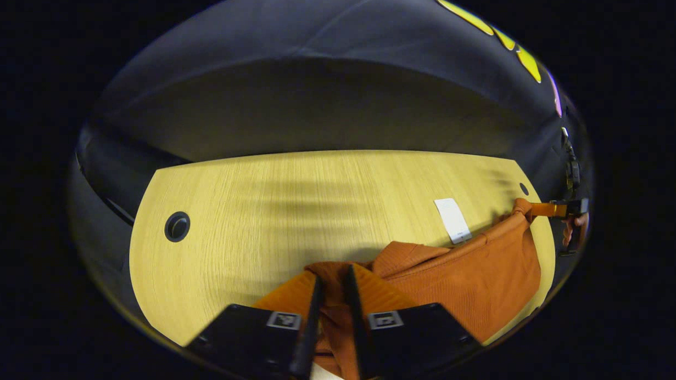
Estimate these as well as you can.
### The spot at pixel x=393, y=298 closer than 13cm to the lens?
Yes.

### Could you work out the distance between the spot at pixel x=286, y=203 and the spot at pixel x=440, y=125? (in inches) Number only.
11.6

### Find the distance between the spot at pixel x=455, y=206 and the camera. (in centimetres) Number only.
28.6

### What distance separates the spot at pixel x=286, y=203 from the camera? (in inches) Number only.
9.7

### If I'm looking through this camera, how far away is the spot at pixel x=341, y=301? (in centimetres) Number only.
11.5

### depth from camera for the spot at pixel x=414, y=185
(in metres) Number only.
0.297

